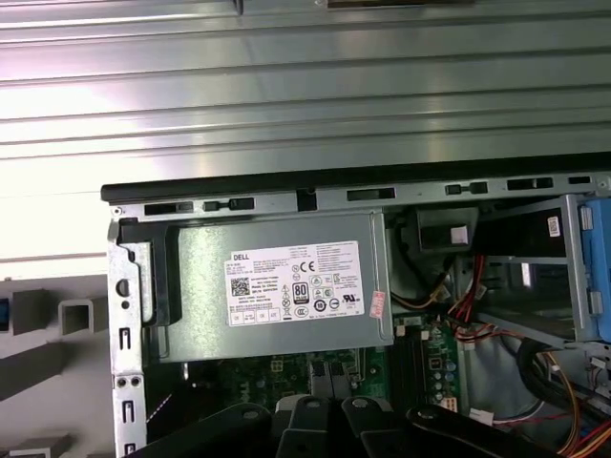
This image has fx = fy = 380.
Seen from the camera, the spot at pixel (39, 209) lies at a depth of 371 mm.
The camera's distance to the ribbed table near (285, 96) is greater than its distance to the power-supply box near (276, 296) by 167 mm.
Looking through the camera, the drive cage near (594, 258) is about 215 mm away.
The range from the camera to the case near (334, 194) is 210 mm.
